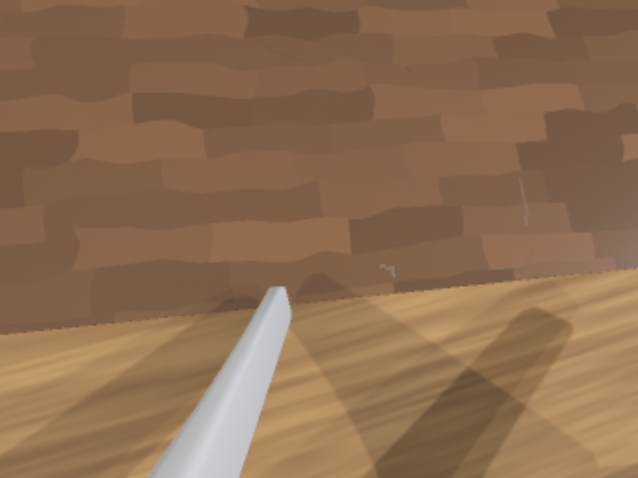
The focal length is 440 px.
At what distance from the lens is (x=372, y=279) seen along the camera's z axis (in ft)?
0.374

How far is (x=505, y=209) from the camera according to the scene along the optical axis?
11.5 cm

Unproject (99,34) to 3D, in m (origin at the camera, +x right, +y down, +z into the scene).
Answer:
(-0.058, -0.058, 0.144)

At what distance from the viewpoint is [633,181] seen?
113 mm

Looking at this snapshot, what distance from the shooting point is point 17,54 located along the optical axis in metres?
0.144

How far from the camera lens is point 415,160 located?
0.123 metres

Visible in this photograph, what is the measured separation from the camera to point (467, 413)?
10.2 cm

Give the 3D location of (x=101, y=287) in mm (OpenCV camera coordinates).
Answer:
(-48, 12, 121)

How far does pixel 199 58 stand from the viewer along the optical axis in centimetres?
13.9

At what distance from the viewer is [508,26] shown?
133 mm

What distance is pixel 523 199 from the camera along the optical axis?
11.6 centimetres

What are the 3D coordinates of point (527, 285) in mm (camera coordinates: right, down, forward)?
(57, 13, 109)
